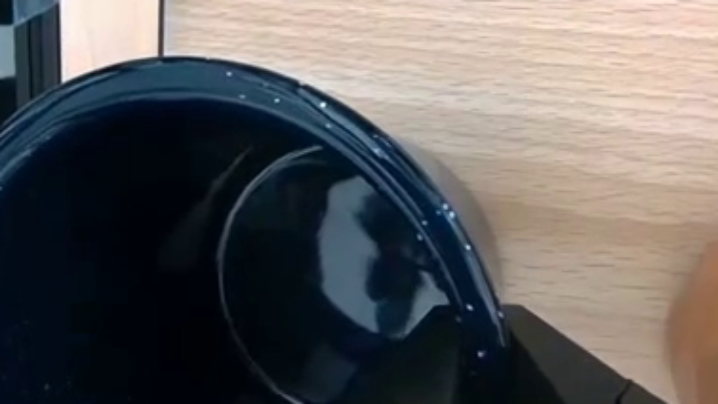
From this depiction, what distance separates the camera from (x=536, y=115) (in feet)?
0.533

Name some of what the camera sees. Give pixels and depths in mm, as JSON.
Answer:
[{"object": "black mug", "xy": [195, 275], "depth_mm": 152}]

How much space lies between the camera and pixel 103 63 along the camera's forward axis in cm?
24.9

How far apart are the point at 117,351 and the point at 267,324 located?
0.109ft

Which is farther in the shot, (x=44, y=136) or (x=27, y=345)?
(x=27, y=345)

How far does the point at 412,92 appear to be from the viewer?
0.171 meters

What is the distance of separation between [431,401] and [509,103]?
0.112 metres

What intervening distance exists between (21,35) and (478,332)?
0.797ft

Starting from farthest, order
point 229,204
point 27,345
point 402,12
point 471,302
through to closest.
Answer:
point 402,12 > point 229,204 > point 27,345 > point 471,302

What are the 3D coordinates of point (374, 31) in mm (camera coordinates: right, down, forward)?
(5, -47, 173)

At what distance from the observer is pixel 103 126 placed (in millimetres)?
110

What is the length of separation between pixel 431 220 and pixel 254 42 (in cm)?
11.3

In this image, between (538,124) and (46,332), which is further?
(538,124)

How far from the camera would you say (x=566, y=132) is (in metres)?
0.161

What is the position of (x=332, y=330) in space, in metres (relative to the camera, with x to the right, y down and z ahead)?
(-0.006, 0.031, 0.149)

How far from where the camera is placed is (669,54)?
5.99 inches

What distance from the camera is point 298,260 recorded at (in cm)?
14.9

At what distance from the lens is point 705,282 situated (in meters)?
0.137
